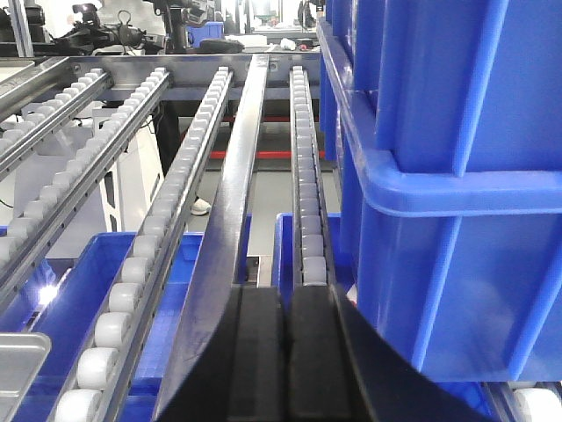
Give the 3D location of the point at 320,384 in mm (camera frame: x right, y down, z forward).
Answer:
(7, 33, 77)

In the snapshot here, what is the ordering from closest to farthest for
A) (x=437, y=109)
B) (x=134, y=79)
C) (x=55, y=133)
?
(x=437, y=109), (x=55, y=133), (x=134, y=79)

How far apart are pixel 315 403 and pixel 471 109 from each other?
0.169 m

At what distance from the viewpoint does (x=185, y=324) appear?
1.055 ft

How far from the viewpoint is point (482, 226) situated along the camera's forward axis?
0.235 meters

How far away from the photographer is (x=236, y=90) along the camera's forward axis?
97.5cm

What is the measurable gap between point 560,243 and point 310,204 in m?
0.317

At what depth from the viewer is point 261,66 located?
963 mm

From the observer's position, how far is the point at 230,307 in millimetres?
101

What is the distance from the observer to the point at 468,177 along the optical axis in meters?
0.212

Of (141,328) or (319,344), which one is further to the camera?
(141,328)

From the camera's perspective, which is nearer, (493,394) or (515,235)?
(515,235)

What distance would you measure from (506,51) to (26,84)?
3.161ft

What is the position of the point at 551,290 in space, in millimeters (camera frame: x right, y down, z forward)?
(150, 52, 243)

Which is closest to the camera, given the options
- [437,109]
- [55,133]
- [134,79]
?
[437,109]

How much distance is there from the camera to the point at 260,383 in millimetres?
75

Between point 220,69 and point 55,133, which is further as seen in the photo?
point 220,69

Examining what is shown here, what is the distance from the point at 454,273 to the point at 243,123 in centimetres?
52.1

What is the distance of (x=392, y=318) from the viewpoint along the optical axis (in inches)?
10.77

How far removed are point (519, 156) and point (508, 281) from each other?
0.265 feet

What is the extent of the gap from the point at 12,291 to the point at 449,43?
1.405 ft

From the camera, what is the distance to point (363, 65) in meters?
0.312

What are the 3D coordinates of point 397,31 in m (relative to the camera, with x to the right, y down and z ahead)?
(0.057, -0.081, 0.212)
